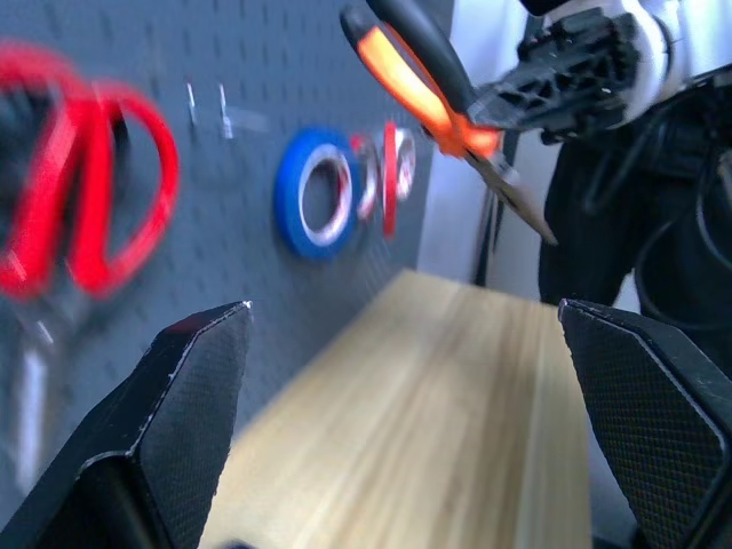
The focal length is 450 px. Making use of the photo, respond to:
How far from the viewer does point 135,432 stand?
0.193ft

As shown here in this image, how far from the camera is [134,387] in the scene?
6.6cm

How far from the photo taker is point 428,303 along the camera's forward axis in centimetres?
62.8

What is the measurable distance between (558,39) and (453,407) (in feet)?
1.07

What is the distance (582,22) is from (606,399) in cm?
20.0

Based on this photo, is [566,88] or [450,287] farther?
[450,287]

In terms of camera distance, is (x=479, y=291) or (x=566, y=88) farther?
(x=479, y=291)

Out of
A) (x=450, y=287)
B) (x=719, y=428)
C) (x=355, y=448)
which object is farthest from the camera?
(x=450, y=287)

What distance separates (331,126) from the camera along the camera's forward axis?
39.0cm

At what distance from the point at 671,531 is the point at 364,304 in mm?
526

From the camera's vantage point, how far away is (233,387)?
0.306ft

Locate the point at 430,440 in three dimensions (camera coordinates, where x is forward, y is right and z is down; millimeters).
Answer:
(392, 58, 142)

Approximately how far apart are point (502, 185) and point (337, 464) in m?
0.25

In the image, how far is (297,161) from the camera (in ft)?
1.11

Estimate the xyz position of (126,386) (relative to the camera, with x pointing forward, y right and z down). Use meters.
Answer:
(0.067, -0.036, 0.016)

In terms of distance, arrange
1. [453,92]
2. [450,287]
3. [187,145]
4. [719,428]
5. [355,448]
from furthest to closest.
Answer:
[450,287], [355,448], [187,145], [453,92], [719,428]

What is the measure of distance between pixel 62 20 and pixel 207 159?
0.10m

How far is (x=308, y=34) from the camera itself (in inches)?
13.18

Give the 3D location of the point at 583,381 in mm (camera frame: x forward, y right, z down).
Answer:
(96, 47, 22)

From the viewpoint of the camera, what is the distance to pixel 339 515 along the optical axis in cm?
31.7

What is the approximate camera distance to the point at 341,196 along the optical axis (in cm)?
41.9

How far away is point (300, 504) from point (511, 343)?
333mm
